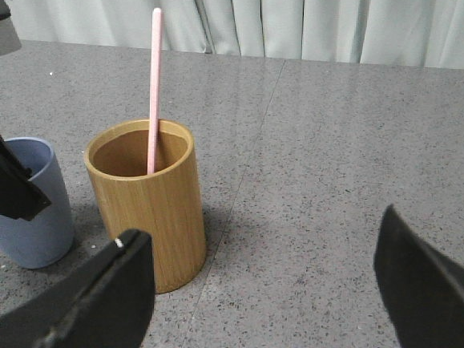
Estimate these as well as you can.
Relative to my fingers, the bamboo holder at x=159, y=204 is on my left.
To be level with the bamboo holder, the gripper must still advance 158mm.
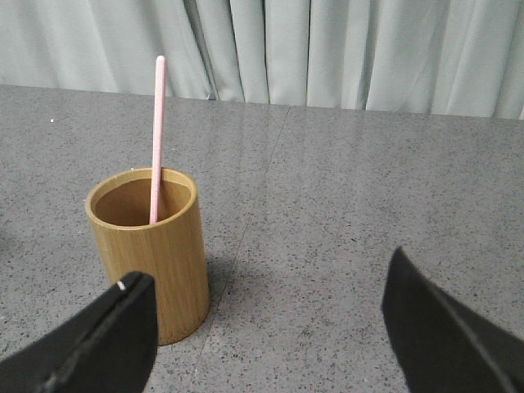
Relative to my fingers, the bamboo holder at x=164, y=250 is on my left.
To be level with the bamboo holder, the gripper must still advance 159mm.
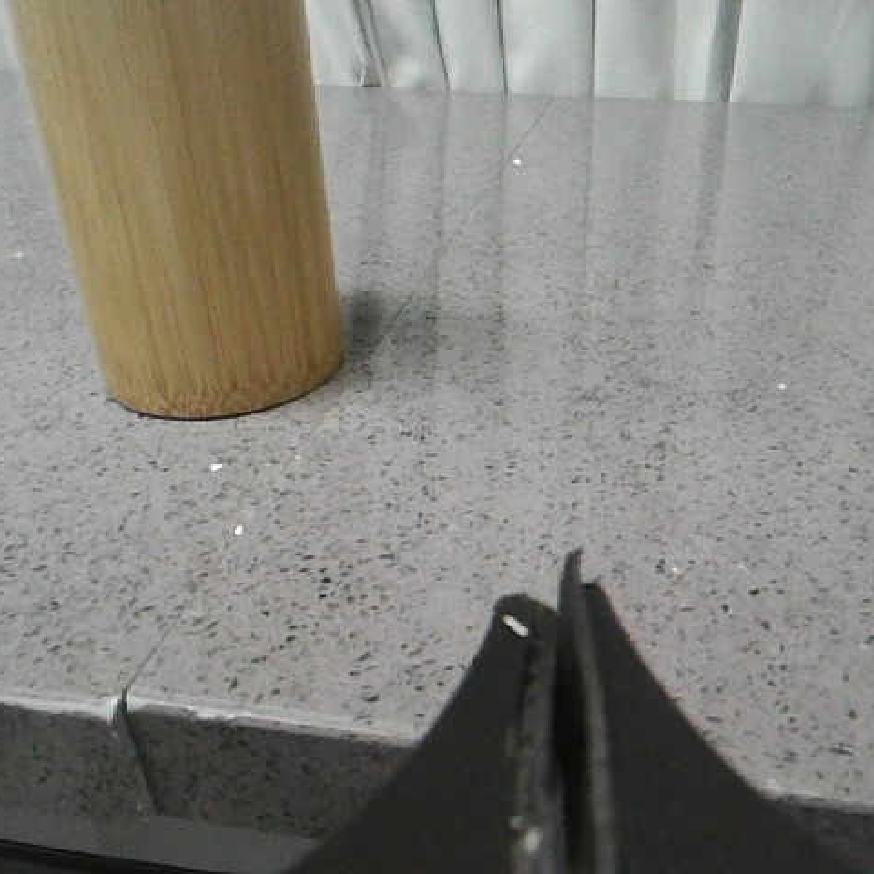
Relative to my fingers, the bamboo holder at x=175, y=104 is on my left.
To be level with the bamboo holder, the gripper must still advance 156mm.
